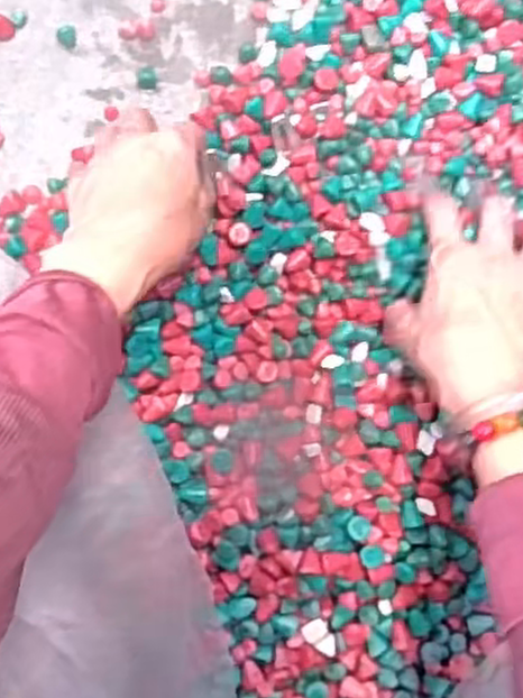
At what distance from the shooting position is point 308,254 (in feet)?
1.699

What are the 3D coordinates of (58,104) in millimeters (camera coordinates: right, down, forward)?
(-125, -150, 525)

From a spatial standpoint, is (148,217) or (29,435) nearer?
(29,435)

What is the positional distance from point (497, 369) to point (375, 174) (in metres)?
0.171

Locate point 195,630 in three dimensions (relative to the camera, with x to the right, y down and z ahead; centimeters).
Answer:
(-3.6, 15.4, 47.6)

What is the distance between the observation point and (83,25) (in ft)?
1.724

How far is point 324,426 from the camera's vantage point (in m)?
0.496

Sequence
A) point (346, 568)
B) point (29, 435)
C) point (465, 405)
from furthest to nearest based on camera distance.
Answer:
point (346, 568)
point (465, 405)
point (29, 435)

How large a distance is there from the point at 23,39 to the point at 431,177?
26.6 cm

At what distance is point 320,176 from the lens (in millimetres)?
530

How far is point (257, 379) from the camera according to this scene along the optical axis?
1.688 feet

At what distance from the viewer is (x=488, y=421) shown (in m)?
0.387

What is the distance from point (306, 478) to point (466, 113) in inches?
9.41

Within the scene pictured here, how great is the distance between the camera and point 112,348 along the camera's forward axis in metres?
0.378

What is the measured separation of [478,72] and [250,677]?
0.385 metres

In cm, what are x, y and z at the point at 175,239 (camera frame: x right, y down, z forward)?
(-4.2, -5.3, 41.5)

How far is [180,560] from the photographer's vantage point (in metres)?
0.483

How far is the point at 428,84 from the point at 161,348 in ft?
0.745

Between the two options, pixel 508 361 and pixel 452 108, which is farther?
pixel 452 108

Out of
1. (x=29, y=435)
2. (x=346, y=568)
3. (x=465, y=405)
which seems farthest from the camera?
(x=346, y=568)

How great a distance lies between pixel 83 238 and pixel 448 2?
0.926 ft

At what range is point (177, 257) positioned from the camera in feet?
1.373

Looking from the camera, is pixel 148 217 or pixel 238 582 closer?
pixel 148 217
